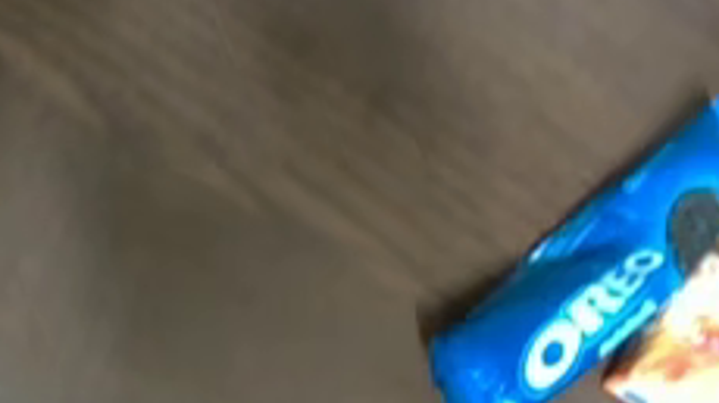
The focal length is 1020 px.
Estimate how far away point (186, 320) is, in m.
0.407
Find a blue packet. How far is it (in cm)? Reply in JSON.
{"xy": [595, 282], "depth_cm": 41.1}
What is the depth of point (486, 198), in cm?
44.4
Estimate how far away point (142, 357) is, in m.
0.401
